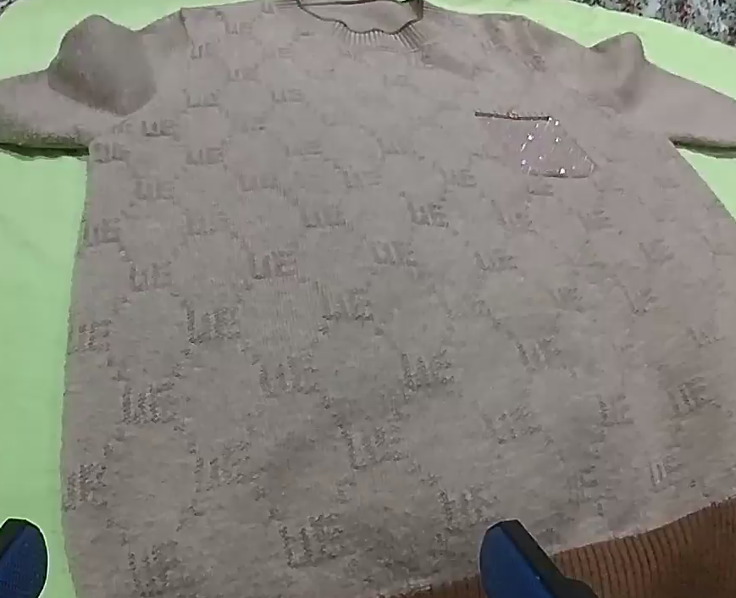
Q: Pixel 159,351: more than 10cm from the lens or not? Write 1 for yes and 0 for no.
A: 1
Q: Pixel 439,552: more than 10cm from the lens or not? Write 1 for yes and 0 for no.
A: 1
Q: Pixel 423,254: more than 57cm from the lens or not? Write 1 for yes and 0 for no.
A: 0
Q: Pixel 538,207: more than 82cm from the lens or not? Write 1 for yes and 0 for no.
A: 0
Q: Pixel 151,552: more than 9cm from the lens or not? Write 1 for yes and 0 for no.
A: 1
